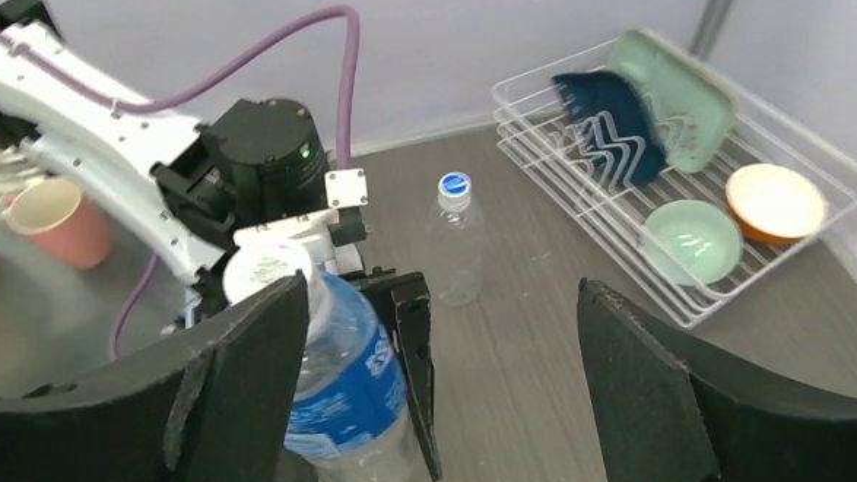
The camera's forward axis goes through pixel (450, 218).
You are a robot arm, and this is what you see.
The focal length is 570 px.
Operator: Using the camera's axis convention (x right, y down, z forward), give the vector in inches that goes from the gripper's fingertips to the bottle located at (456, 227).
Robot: [0.3, -0.4, 17.0]
